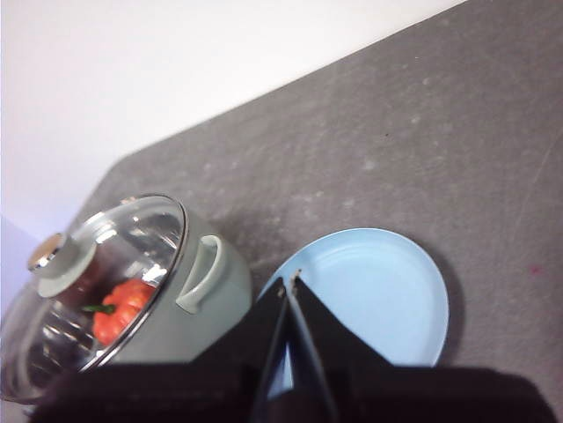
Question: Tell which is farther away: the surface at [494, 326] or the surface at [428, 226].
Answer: the surface at [428, 226]

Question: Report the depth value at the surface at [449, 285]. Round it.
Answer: 35cm

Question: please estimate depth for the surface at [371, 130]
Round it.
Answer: 56cm

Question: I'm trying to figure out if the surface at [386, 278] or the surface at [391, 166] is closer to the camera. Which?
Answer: the surface at [386, 278]

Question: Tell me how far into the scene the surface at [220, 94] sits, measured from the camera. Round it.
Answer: 90cm

